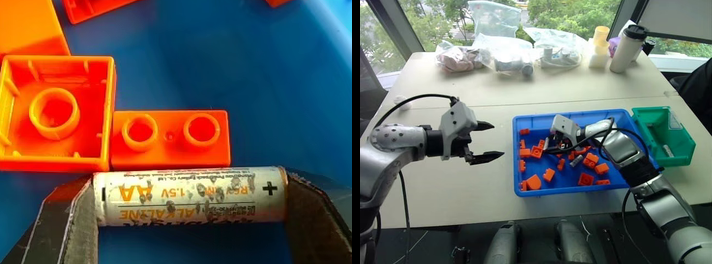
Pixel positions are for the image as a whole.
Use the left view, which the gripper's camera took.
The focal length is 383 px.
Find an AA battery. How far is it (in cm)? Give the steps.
Position in the image: (191, 196)
Endpoints: (95, 199), (284, 194)
Size in pixels = sqrt((284 - 95)^2 + (199 - 194)^2) = 189 px
True size ≈ 4.7 cm
Distance = focal length * true size / size in pixels = 383 * 4.7 / 189 = 9.5 cm
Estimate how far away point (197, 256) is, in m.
0.099
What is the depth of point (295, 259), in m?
0.091
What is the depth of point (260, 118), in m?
0.110
